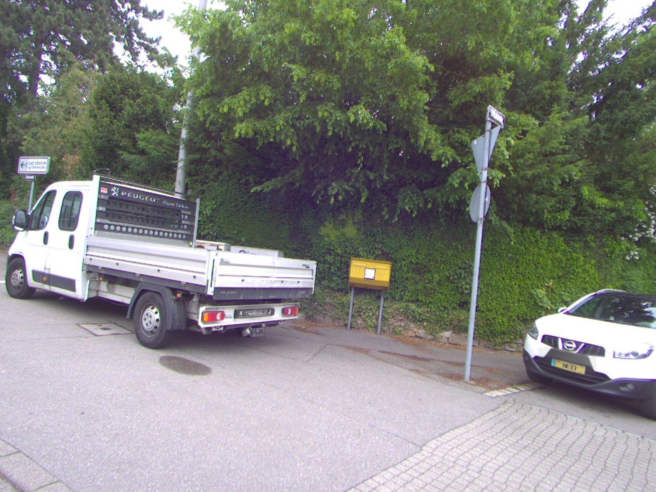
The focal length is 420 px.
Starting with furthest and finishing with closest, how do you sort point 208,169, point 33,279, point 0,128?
1. point 0,128
2. point 208,169
3. point 33,279

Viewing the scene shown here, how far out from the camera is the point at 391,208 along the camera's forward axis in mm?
8837

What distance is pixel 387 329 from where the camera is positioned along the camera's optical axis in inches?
355

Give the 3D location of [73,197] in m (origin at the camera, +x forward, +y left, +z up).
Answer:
(6.76, 4.10, 0.76)

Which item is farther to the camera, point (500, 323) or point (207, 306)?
point (500, 323)

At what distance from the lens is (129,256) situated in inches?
225

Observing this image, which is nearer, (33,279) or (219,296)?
(219,296)

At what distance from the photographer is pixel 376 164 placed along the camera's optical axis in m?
7.99

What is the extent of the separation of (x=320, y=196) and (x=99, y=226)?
4262 mm

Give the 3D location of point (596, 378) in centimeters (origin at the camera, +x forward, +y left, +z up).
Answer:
(549, -355, -170)

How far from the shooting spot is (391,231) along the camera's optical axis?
8.95 meters

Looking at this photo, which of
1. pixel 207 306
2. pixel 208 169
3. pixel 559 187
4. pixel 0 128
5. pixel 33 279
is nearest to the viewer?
pixel 207 306

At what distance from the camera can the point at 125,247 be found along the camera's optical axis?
5770mm

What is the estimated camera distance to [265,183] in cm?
933

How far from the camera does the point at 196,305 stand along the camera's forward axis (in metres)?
5.41

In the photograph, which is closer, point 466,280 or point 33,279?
point 33,279

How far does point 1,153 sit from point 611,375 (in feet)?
70.0

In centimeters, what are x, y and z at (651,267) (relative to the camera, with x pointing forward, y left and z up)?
(1028, -798, -52)

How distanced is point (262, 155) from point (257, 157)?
6.7 inches

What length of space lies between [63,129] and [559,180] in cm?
1303

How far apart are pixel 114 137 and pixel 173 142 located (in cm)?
137

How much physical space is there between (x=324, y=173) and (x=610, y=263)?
6.90 meters

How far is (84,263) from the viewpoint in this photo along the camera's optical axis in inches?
249
